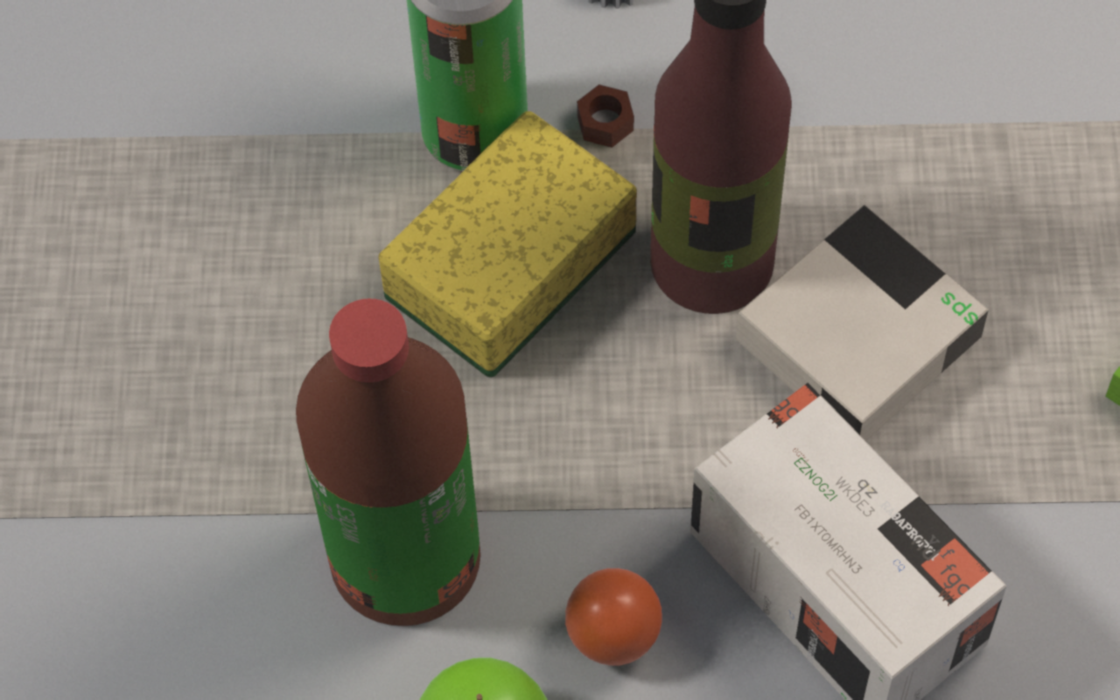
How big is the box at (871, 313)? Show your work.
Physical size: about 8.9 cm
Endpoints: (790, 387), (930, 261)
Size in pixels = sqrt((930 - 790)^2 + (387 - 261)^2) = 188 px
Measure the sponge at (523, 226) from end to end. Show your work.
Physical size: about 11.5 cm
Endpoints: (424, 328), (593, 155)
Size in pixels = sqrt((593 - 424)^2 + (328 - 155)^2) = 242 px
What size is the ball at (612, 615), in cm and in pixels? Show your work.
Physical size: about 4.2 cm
Endpoints: (579, 582), (647, 650)
Size in pixels = sqrt((647 - 579)^2 + (650 - 582)^2) = 96 px
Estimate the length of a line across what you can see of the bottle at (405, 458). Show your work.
Physical size: about 6.7 cm
Endpoints: (310, 479), (469, 444)
Size in pixels = sqrt((469 - 310)^2 + (479 - 444)^2) = 163 px
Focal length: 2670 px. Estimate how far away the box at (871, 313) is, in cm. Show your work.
Distance from the camera = focal length * physical size / size in pixels = 2670 * 8.9 / 188 = 126.4 cm
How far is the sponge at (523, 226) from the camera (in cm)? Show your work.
Distance from the camera = focal length * physical size / size in pixels = 2670 * 11.5 / 242 = 126.9 cm
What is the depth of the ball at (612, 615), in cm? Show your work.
Distance from the camera = focal length * physical size / size in pixels = 2670 * 4.2 / 96 = 116.8 cm
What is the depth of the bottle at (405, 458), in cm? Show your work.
Distance from the camera = focal length * physical size / size in pixels = 2670 * 6.7 / 163 = 109.7 cm
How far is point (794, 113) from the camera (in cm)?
132.9
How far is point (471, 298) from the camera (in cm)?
123.5
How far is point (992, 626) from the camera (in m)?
1.173
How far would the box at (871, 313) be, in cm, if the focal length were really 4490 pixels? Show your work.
Distance from the camera = focal length * physical size / size in pixels = 4490 * 8.9 / 188 = 212.6 cm
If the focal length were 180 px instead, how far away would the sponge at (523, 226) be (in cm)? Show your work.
Distance from the camera = focal length * physical size / size in pixels = 180 * 11.5 / 242 = 8.6 cm
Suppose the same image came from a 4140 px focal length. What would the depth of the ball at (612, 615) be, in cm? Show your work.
Distance from the camera = focal length * physical size / size in pixels = 4140 * 4.2 / 96 = 181.1 cm
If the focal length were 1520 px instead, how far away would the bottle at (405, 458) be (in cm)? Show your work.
Distance from the camera = focal length * physical size / size in pixels = 1520 * 6.7 / 163 = 62.5 cm
